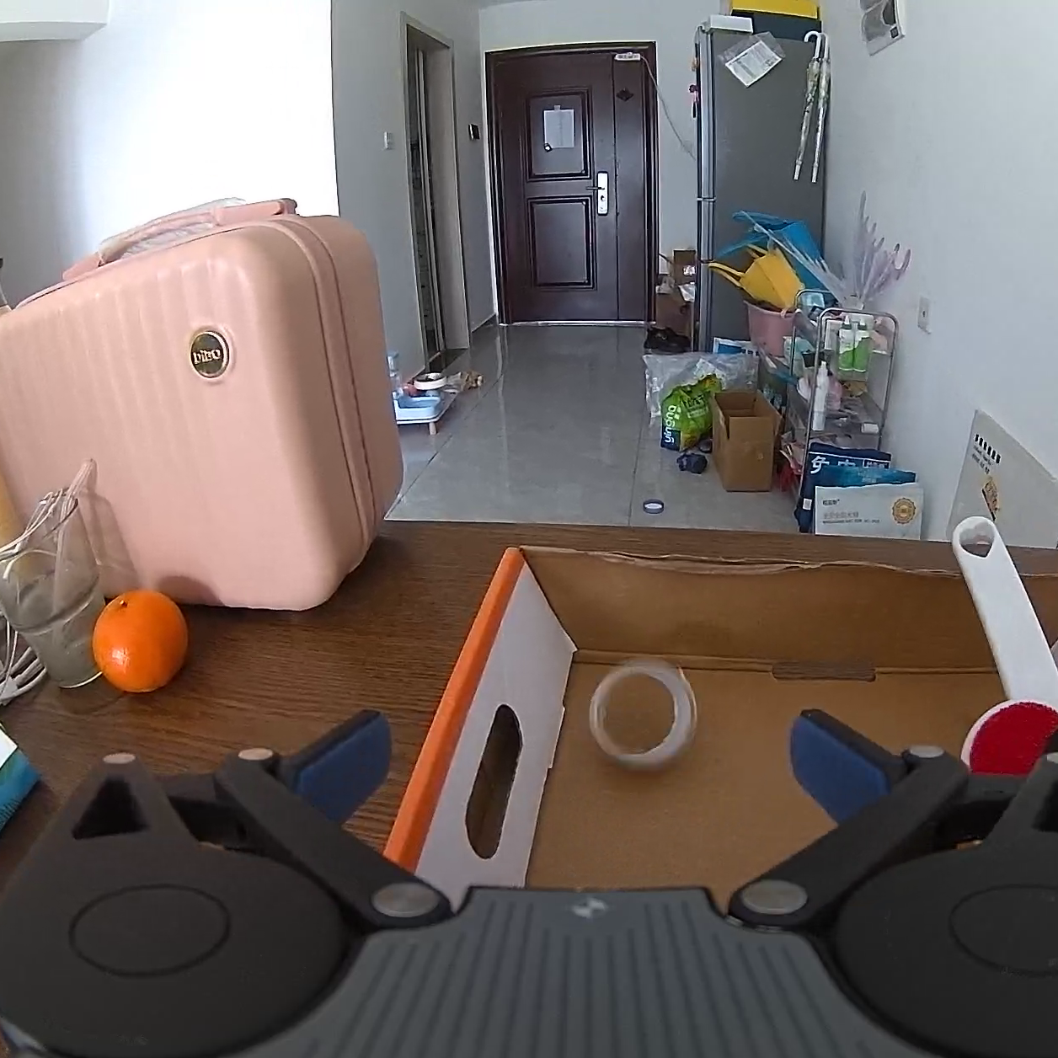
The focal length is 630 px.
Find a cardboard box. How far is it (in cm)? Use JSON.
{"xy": [747, 424], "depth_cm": 201.9}
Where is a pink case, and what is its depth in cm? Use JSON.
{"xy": [218, 374], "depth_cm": 27.2}
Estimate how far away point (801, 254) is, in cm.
200.8
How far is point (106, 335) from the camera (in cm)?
25.5
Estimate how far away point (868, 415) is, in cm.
177.4
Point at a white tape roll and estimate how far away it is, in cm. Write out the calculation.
Position in the image: (677, 739)
Opposite edges: (590, 714), (696, 714)
Size in pixels = 696 − 590 = 106 px
Real size ≈ 5.0 cm
Distance = focal length × real size ÷ size in pixels = 630 × 5.0 ÷ 106 = 29.7 cm
